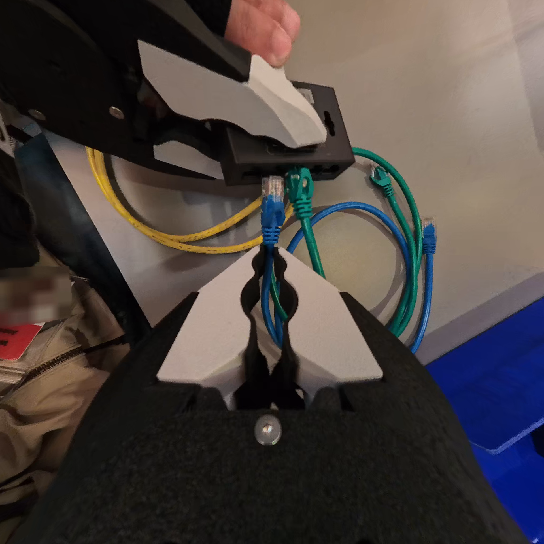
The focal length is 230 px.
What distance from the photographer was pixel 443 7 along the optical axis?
22.8 cm

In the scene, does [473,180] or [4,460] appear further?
[473,180]

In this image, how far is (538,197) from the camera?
0.863 ft

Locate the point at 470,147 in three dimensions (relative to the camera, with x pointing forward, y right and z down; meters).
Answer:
(0.245, 0.213, -0.134)

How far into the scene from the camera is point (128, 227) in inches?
7.88

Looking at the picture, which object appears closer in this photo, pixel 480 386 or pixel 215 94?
pixel 215 94

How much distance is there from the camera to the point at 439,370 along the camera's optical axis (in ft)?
0.79

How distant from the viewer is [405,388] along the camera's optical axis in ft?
0.20

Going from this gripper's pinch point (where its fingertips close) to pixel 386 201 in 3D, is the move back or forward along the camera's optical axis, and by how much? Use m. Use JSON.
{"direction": "forward", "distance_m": 0.083}

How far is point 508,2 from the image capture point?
0.781 feet

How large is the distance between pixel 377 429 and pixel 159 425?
48 mm

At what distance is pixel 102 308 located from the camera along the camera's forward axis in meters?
0.27

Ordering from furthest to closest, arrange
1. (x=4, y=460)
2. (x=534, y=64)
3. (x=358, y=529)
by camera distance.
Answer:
(x=534, y=64) > (x=4, y=460) > (x=358, y=529)

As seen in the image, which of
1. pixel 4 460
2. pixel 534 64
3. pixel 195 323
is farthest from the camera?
pixel 534 64

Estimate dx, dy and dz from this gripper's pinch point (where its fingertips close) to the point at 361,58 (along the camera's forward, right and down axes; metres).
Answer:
(0.067, 0.087, -0.190)

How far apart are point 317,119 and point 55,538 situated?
0.16 metres

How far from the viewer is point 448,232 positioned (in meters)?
0.25

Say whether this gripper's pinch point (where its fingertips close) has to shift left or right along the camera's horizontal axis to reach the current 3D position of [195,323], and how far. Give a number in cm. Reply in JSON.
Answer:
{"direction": "left", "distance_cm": 2.6}

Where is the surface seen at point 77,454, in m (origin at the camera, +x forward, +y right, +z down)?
(0.049, -0.042, 0.039)

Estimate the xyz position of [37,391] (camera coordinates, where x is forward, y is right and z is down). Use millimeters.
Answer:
(205, -211, 108)

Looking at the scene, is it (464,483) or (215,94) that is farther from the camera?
(215,94)

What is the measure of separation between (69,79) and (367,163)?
0.742 feet

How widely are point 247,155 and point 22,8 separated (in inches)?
3.30

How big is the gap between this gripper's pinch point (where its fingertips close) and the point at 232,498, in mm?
125

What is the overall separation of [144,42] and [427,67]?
280mm

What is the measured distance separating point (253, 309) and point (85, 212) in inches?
8.69

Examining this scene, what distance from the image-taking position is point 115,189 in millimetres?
196
